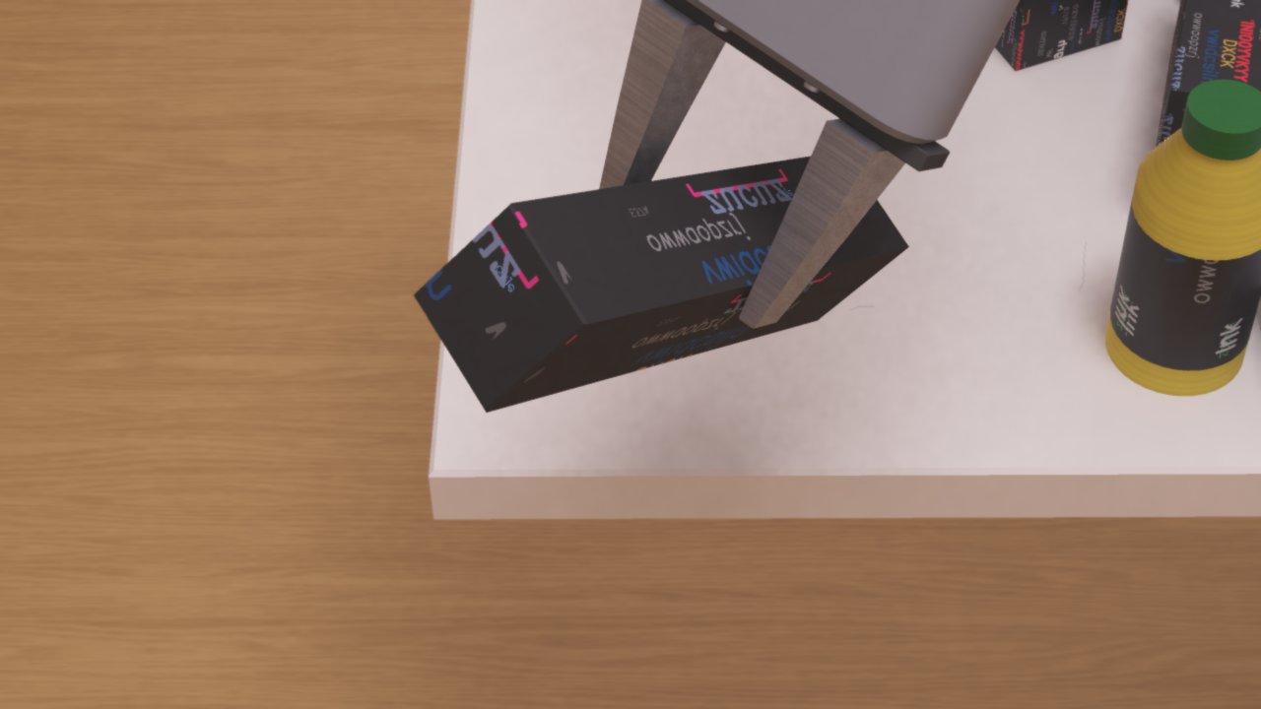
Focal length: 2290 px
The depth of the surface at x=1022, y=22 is 102cm.
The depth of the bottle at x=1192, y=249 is 85cm.
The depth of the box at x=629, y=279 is 63cm.
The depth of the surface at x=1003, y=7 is 62cm.
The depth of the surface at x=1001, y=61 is 105cm.
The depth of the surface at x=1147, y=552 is 200cm.
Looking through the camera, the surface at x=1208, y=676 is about 191cm away.
